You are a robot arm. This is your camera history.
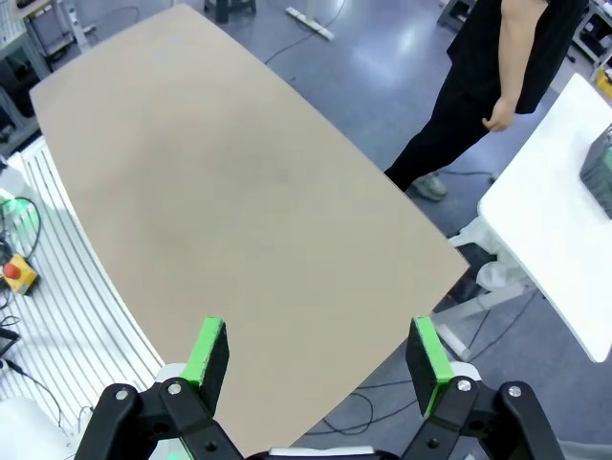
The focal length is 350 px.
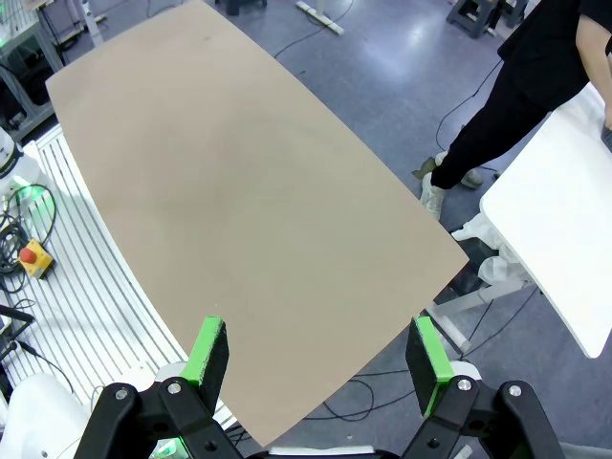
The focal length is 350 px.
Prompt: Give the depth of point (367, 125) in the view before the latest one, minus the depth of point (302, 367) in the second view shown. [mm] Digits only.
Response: 1327

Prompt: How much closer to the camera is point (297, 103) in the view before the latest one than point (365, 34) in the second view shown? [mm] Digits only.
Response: 1458

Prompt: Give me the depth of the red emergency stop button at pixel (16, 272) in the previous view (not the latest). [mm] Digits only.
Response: 633

